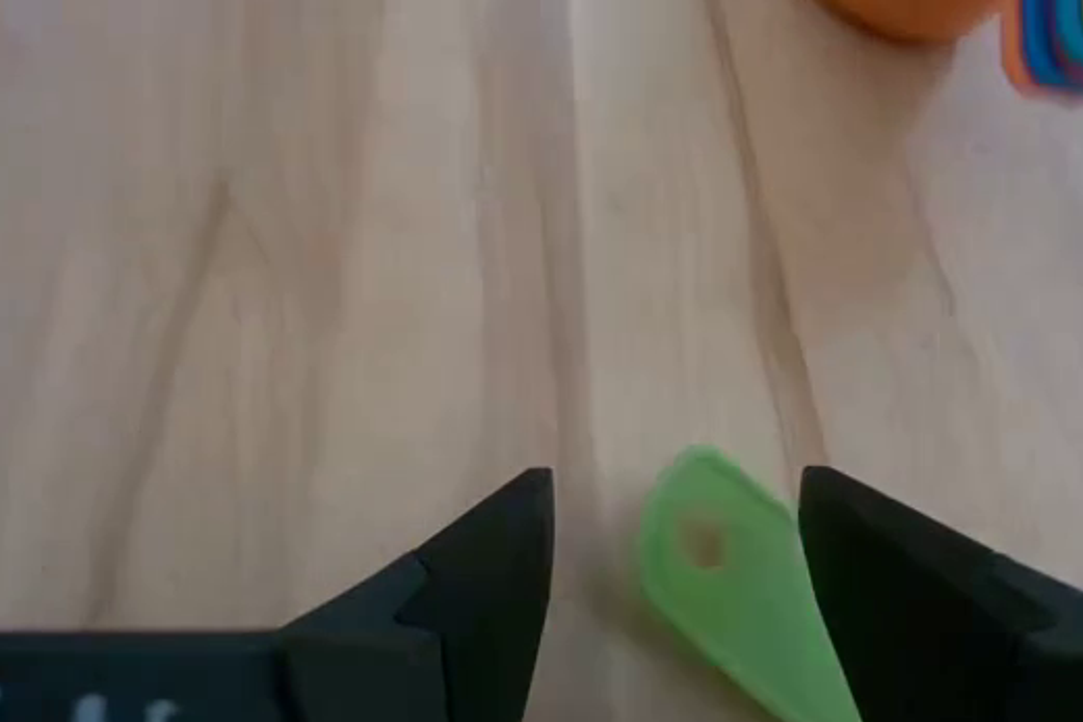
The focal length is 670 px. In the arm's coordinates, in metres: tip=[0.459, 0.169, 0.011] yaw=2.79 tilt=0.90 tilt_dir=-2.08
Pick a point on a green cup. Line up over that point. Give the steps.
Green cup: pixel (743, 594)
Where the gripper would land: (658, 514)
Error right in the image ≈ 0.014 m
Error up in the image ≈ -0.013 m
Image right, in the arm's axes = (cos(yaw), sin(yaw)) = (cos(2.79), sin(2.79)) = (-0.939, 0.344)
Image up, in the arm's axes = (-sin(yaw), cos(yaw)) = (-0.344, -0.939)
Move = error right × image right + error up × image up = 0.014 × (-0.939, 0.344) + (-0.013) × (-0.344, -0.939) = (-0.009, 0.017) m
New position = tip + move = (0.459, 0.169) + (-0.009, 0.017) = (0.450, 0.186) m
Length of the move = √((-0.009)² + 0.017²) = 0.019 m
Lined up before moving (within 0.02 m)? 0.019 < 0.02, so yes
